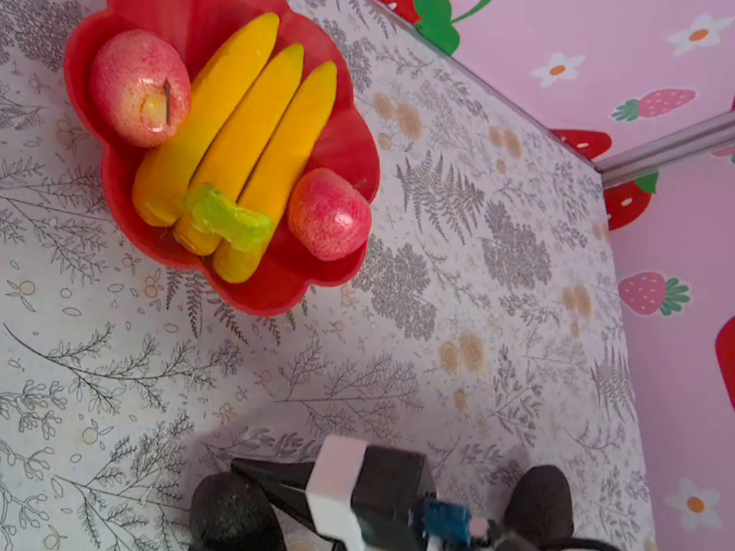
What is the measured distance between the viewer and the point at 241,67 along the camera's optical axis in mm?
359

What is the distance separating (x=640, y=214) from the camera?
0.964 m

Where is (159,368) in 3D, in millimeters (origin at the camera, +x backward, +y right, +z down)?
(-317, -137, 58)

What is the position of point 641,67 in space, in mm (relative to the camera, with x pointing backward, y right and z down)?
(-781, 346, -256)

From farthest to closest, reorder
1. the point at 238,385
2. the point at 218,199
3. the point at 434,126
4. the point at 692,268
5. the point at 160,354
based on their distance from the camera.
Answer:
1. the point at 692,268
2. the point at 434,126
3. the point at 238,385
4. the point at 160,354
5. the point at 218,199

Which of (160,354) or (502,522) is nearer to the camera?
(160,354)

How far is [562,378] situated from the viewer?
2.302 ft

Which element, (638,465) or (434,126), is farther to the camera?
(638,465)

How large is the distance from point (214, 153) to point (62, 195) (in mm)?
106

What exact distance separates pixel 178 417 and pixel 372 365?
190 mm

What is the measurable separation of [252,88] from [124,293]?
168mm

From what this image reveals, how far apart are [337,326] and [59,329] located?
0.748 ft

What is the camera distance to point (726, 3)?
695 millimetres

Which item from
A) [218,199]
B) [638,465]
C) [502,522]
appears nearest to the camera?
[218,199]

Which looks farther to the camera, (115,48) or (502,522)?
(502,522)

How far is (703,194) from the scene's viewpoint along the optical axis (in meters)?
0.911

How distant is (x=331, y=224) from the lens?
0.365 m

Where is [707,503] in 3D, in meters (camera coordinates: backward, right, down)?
(-0.816, 0.436, 0.285)

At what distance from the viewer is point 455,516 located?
0.804ft

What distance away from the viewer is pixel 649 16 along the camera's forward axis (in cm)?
70.1

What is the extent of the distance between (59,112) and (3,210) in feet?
0.246

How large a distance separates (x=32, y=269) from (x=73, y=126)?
0.318ft

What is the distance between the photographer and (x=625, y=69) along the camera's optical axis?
782mm
